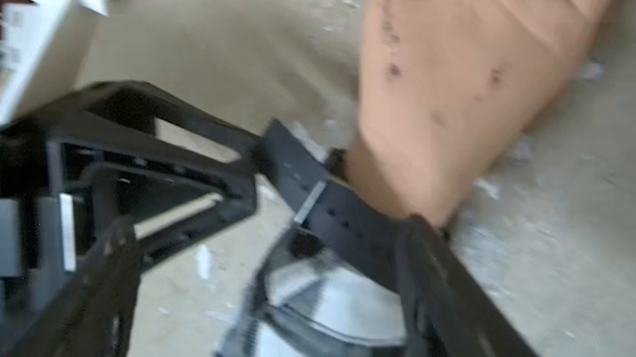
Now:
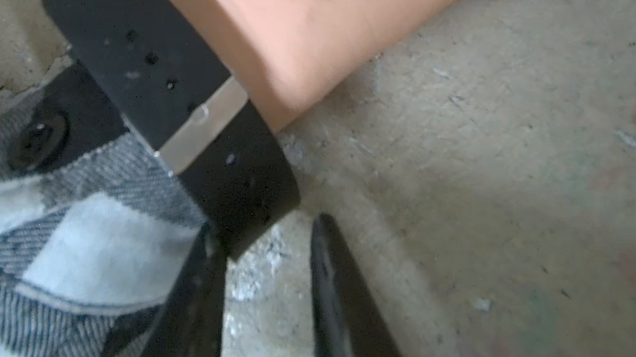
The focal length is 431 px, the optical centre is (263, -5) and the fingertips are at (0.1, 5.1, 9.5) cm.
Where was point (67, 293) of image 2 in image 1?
[337, 328]
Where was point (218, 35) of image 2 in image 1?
[383, 164]
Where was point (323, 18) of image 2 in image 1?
[444, 139]
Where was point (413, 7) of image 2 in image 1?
[505, 117]
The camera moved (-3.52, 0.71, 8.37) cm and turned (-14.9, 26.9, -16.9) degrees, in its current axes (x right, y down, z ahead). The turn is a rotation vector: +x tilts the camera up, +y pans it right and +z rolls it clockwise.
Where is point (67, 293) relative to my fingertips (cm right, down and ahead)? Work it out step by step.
Same point in image 1: (337, 328)
Lens distortion: small, but non-square pixels can throw off triangulation
Depth ~ 8.1 cm
Right of the camera ~ -3.7 cm
Down from the camera ~ 5.2 cm
From the fingertips = (right, down, depth) - fingertips = (-3.7, 5.2, 8.1) - (0.1, 5.1, 9.5) = (-3.8, 0.1, -1.4) cm
Would closing now pinch that exact spot? maybe
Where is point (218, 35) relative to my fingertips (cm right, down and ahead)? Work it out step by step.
Same point in image 1: (383, 164)
Lens distortion: small, but non-square pixels can throw off triangulation
Depth ~ 10.4 cm
Right of the camera = (x - centre x) * depth / focal length = (218 - 263) * 10.4 / 431 = -1.1 cm
Down from the camera = (y - centre y) * depth / focal length = (35 - (-5)) * 10.4 / 431 = 1.0 cm
From the fingertips = (right, down, depth) - fingertips = (-1.1, 1.0, 10.4) - (0.1, 5.1, 9.5) = (-1.2, -4.1, 0.9) cm
Would closing now pinch that exact spot? no
